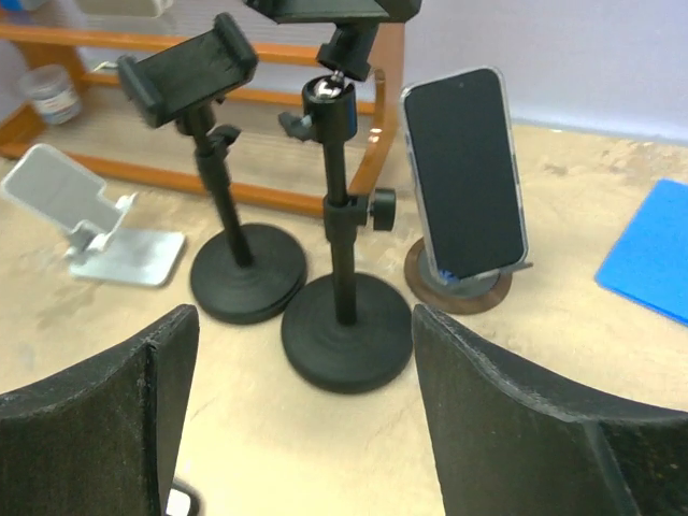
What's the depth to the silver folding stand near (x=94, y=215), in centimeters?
roughly 41.0 cm
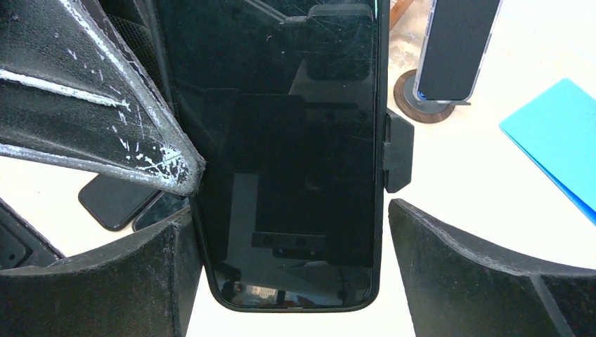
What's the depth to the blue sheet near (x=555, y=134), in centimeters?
roughly 44.1 cm
